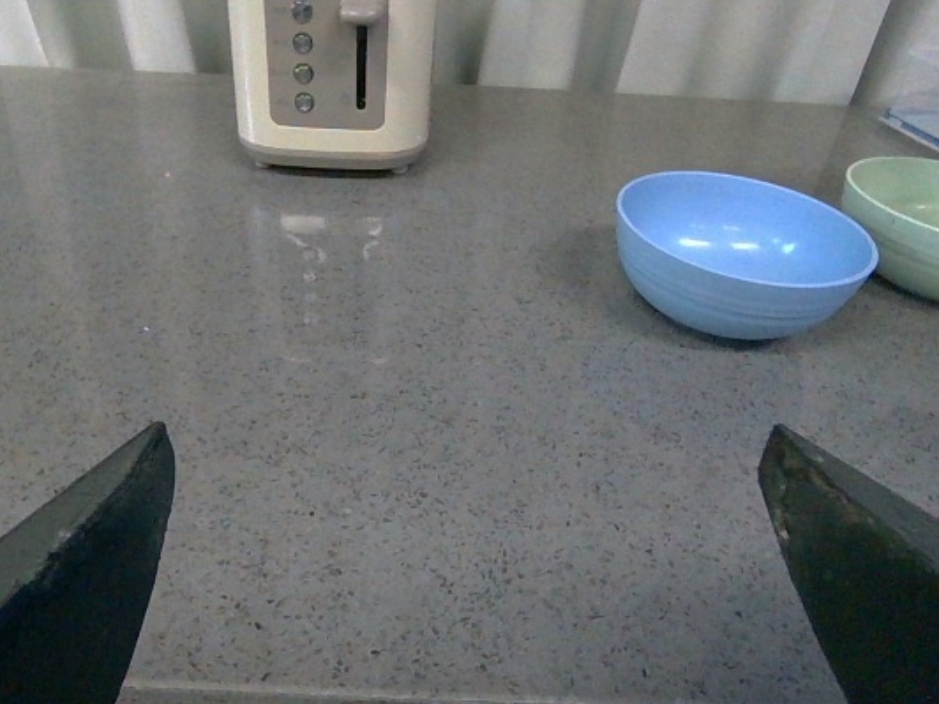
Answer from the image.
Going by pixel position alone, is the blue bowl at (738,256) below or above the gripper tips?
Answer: above
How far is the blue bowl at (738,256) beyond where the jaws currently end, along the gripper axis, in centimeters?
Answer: approx. 31.0 centimeters
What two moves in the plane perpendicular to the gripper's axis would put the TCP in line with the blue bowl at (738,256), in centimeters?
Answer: right by 20.3 centimeters and down by 12.2 centimeters
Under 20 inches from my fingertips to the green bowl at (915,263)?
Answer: yes
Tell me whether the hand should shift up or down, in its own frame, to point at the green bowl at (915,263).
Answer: down
